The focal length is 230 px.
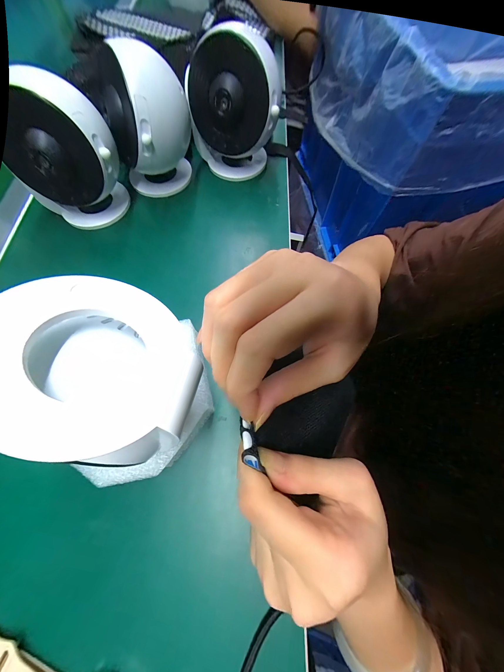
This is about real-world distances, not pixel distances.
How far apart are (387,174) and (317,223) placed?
234 millimetres

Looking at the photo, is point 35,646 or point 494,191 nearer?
point 35,646

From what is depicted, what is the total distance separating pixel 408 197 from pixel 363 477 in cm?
32.5

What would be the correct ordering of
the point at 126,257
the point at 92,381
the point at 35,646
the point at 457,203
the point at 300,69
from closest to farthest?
the point at 92,381 < the point at 35,646 < the point at 457,203 < the point at 126,257 < the point at 300,69

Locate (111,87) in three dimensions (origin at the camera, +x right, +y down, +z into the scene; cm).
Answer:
(-14.0, -24.7, 23.1)

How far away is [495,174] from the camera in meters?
0.247

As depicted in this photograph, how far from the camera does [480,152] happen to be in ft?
0.758

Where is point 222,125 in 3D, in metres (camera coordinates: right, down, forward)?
(-0.034, -0.246, 0.272)

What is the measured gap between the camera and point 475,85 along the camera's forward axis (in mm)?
194

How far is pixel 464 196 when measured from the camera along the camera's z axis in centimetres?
27.4

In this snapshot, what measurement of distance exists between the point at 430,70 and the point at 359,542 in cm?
35.7

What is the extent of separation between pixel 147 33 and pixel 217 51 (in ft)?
1.135

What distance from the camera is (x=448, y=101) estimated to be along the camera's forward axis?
0.202m

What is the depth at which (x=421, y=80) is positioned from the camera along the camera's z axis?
0.213 metres

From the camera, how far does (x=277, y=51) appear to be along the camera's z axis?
46.5cm

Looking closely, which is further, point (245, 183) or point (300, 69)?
point (300, 69)

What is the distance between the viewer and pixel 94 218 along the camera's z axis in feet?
1.010

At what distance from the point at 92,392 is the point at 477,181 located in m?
0.403

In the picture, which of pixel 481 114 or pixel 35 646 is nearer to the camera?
pixel 35 646

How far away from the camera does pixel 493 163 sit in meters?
0.239

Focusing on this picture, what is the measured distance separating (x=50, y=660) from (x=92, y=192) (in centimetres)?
39.9

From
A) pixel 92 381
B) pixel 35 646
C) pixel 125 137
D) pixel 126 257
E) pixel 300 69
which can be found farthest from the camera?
pixel 300 69

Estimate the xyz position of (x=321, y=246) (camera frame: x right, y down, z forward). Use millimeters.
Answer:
(146, -188, 490)
